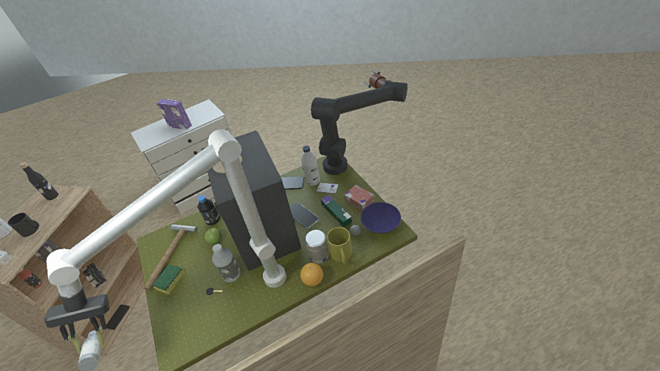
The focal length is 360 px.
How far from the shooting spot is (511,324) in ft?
6.37

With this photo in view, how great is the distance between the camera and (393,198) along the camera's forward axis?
2.69 metres

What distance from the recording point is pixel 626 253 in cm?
215.5

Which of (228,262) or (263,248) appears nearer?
(263,248)

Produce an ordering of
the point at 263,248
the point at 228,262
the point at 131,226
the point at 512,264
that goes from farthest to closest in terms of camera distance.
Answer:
the point at 512,264 > the point at 228,262 > the point at 263,248 > the point at 131,226

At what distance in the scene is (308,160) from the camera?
4.965ft

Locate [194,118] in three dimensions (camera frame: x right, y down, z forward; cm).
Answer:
(-104.3, -51.7, 275.4)

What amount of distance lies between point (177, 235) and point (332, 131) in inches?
29.79

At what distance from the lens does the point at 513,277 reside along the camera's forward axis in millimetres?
2129

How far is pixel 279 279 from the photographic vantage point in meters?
1.24

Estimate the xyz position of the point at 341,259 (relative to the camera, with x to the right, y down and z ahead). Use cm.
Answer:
(4.1, 26.5, 129.6)

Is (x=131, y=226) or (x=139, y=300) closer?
(x=131, y=226)

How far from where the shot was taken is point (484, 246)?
230.5cm

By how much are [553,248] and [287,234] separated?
1.82m

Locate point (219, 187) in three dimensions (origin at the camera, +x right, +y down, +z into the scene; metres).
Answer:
(-0.346, 0.006, 1.130)

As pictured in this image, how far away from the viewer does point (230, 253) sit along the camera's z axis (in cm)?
124.3

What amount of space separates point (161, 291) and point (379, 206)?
868 millimetres

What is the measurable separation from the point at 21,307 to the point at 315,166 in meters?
1.56

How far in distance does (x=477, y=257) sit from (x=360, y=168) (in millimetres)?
1143

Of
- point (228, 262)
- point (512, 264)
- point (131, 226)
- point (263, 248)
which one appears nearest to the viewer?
point (131, 226)

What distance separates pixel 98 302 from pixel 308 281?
592 millimetres

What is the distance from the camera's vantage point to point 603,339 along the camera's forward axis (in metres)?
1.84
